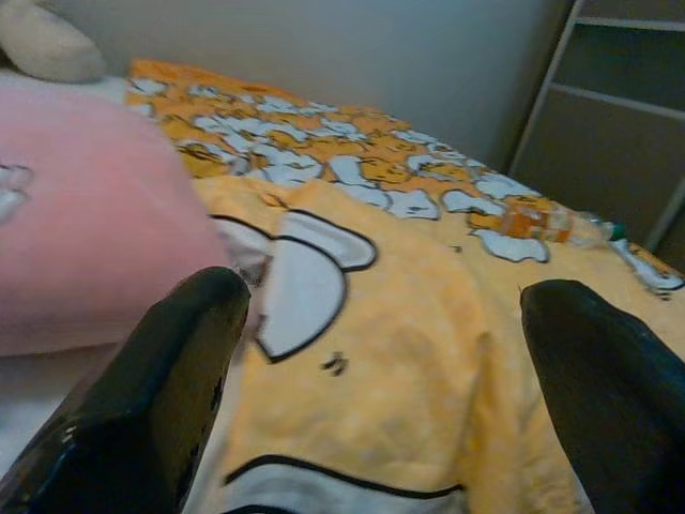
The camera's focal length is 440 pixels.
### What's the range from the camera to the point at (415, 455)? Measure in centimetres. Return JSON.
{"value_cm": 32.4}

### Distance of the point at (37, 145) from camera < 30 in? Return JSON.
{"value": true}

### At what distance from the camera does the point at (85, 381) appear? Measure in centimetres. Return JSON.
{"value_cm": 6.2}

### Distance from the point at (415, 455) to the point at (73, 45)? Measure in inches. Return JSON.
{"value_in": 44.4}

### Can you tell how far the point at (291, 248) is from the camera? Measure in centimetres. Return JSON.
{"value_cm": 38.8}

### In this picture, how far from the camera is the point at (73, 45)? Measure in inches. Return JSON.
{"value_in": 38.5}

